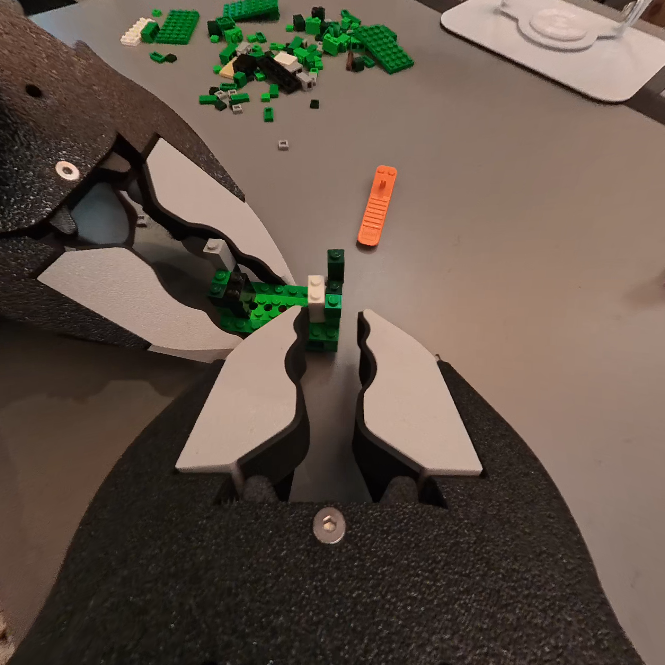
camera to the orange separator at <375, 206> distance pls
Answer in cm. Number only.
20
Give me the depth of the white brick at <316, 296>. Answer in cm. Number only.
13
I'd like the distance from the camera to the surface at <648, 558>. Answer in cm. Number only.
13
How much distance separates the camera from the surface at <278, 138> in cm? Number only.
24
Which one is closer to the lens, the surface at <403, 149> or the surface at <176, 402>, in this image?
surface at <176, 402>
